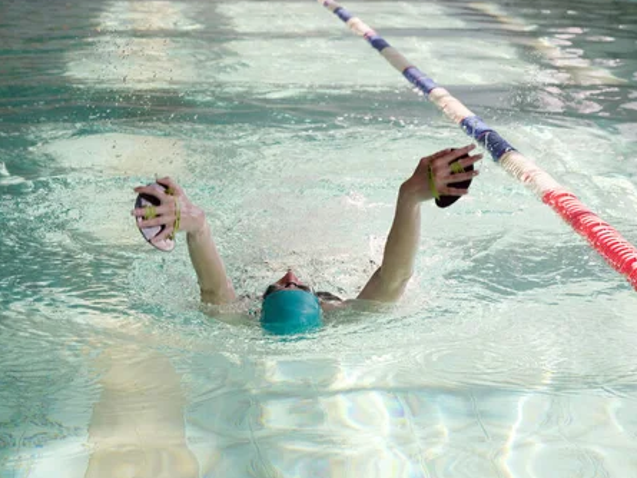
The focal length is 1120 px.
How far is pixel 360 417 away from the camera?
2563 mm

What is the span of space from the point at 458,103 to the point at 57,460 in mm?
3493

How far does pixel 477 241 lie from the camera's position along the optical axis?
389 cm

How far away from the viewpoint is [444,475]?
7.55 feet

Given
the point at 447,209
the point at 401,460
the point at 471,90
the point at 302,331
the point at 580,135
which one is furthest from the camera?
the point at 471,90

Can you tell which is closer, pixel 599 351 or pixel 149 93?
pixel 599 351

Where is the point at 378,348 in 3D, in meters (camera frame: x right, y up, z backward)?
(0.16, -0.29, -2.93)

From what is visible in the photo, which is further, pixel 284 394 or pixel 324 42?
pixel 324 42

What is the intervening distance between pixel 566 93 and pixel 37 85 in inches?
116

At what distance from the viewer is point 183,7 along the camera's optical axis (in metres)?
9.59

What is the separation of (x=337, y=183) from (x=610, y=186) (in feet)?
3.59

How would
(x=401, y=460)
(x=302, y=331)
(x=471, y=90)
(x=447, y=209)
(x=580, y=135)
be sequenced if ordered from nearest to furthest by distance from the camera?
1. (x=401, y=460)
2. (x=302, y=331)
3. (x=447, y=209)
4. (x=580, y=135)
5. (x=471, y=90)

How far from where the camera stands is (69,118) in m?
5.58

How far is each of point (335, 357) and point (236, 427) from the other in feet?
1.42

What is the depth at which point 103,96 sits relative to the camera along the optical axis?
20.0 ft

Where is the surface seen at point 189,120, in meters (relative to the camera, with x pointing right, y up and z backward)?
(-0.64, 0.59, -5.57)

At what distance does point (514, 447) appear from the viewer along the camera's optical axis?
7.91 ft

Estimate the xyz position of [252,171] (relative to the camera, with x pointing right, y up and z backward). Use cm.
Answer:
(-28, 29, -474)

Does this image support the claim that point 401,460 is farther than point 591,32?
No

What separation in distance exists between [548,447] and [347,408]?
475mm

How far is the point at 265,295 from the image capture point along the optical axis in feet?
9.90

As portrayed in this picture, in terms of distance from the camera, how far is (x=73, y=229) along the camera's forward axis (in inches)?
157

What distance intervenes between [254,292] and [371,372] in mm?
770
